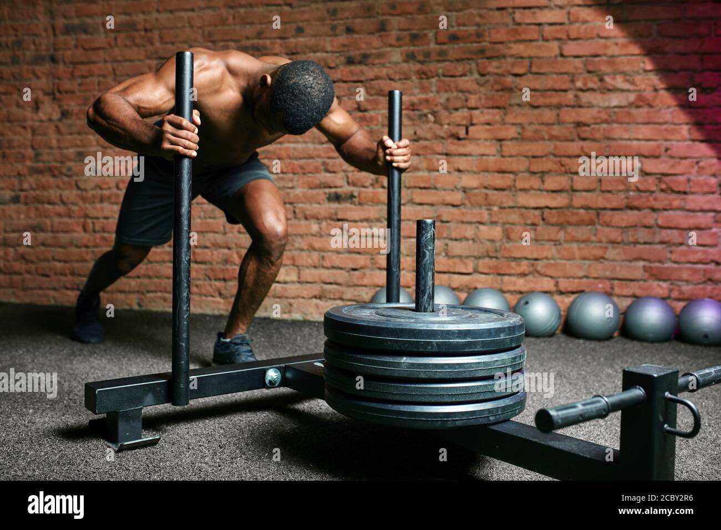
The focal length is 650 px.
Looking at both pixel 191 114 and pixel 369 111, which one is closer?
pixel 191 114

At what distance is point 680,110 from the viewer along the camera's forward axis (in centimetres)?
355

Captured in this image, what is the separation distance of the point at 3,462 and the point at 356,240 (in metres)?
2.60

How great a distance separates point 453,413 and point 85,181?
3.66 metres

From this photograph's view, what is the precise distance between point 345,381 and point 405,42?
9.41 ft

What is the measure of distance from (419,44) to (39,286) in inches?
117

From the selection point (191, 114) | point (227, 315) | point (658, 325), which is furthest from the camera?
point (227, 315)

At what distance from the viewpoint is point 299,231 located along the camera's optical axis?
404 centimetres

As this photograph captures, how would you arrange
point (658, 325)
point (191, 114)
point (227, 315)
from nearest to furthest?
point (191, 114) → point (658, 325) → point (227, 315)

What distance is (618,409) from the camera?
1.12 metres

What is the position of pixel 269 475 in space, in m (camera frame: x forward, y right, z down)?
(1.56, -0.22, 0.51)

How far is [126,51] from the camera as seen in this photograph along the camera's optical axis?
165 inches

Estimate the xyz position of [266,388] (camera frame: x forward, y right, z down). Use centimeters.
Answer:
(206, -30, 39)

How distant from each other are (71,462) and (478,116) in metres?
2.92

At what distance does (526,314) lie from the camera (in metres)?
3.48

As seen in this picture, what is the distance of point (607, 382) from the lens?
260cm

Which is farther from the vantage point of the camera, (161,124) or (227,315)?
(227,315)

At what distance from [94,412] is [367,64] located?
111 inches

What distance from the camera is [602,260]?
368 cm

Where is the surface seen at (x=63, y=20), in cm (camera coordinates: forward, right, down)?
(428, -196, -162)

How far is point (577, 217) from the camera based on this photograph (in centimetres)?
369

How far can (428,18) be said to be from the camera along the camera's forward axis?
3.79 m

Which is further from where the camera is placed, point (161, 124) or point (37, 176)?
point (37, 176)
